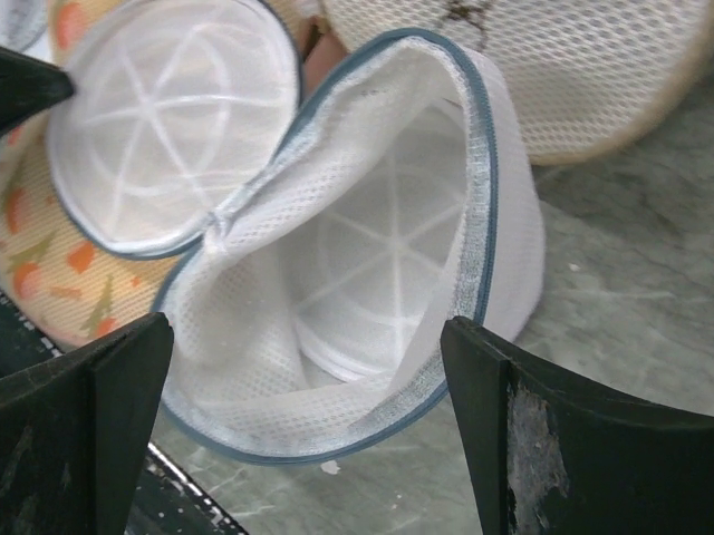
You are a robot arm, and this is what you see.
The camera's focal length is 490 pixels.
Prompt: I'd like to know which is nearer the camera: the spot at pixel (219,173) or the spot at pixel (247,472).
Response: the spot at pixel (219,173)

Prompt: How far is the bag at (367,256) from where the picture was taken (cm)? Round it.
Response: approximately 28 centimetres

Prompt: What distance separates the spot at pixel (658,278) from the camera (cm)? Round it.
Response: approximately 25 centimetres

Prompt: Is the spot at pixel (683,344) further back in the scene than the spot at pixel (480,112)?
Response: yes

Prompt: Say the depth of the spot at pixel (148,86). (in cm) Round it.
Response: approximately 25 centimetres

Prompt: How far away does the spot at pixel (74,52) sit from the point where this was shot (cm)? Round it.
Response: approximately 27 centimetres

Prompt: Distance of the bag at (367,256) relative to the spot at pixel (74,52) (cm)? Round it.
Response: approximately 21 centimetres

